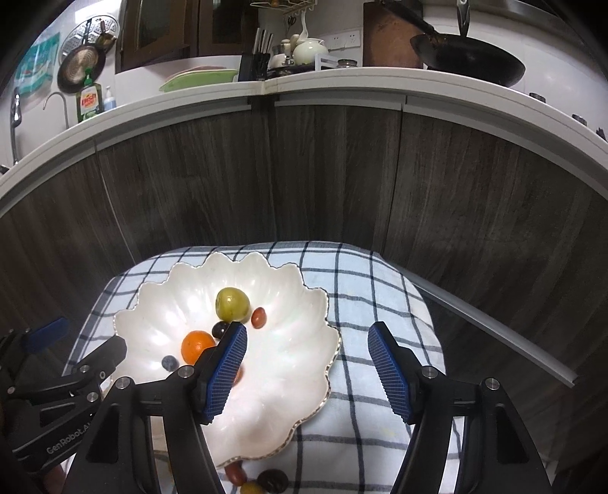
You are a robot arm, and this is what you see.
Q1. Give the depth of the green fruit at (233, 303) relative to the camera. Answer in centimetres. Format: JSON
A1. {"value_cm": 28.3}

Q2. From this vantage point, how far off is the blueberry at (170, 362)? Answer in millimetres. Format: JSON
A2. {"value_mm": 235}

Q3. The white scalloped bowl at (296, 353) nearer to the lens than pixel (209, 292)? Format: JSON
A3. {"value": true}

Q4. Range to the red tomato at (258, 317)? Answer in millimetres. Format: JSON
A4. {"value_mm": 299}

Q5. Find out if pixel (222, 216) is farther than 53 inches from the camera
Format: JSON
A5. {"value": false}

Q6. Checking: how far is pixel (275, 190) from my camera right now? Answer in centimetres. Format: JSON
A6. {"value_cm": 67.7}

